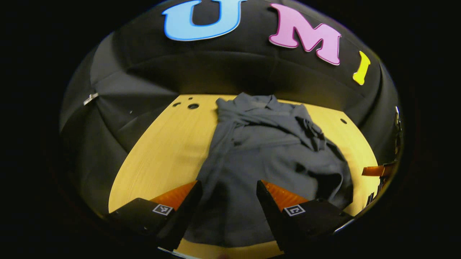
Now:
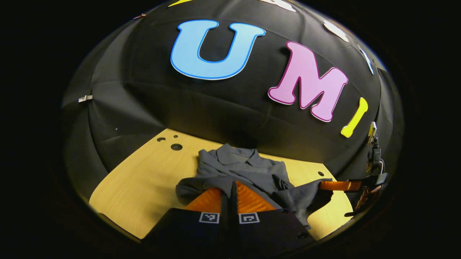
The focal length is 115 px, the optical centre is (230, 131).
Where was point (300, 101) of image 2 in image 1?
[303, 45]
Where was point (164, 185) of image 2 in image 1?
[187, 142]
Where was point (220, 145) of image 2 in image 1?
[236, 95]
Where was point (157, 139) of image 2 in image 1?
[173, 105]
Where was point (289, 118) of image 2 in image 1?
[298, 60]
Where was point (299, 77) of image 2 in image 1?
[294, 27]
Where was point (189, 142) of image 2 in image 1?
[205, 100]
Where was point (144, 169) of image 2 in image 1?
[166, 132]
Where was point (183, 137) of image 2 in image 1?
[198, 97]
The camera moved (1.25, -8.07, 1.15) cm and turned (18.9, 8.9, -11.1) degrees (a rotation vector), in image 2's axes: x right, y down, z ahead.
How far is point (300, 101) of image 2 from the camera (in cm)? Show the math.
In image 1: (303, 45)
Lens distortion: too large to triangulate
Estimated depth ~ 36.6 cm
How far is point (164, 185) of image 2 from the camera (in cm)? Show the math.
In image 1: (187, 142)
Lens distortion: too large to triangulate
Estimated depth ~ 26.6 cm
